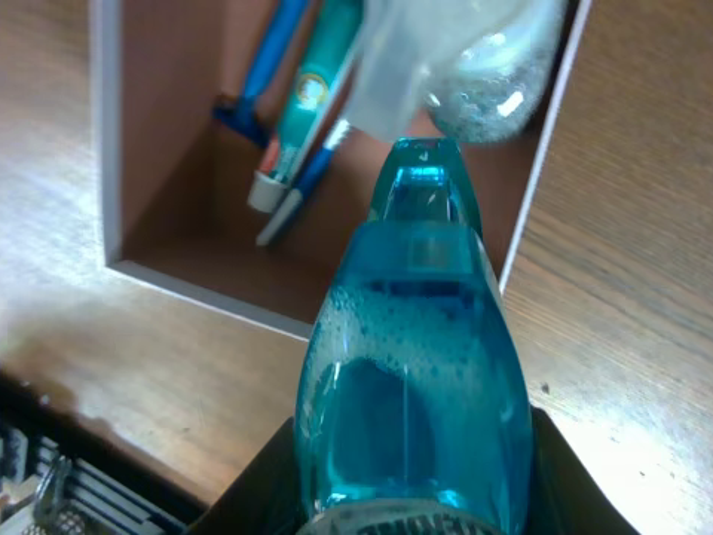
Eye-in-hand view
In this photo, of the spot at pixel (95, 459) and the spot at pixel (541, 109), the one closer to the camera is the spot at pixel (541, 109).
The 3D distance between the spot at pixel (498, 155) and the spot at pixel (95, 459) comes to 428 mm.
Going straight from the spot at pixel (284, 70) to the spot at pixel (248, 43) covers 28 mm.
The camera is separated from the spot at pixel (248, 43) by 288 mm.
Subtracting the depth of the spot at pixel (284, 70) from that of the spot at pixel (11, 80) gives 73 mm.
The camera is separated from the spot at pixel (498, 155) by 250 mm.
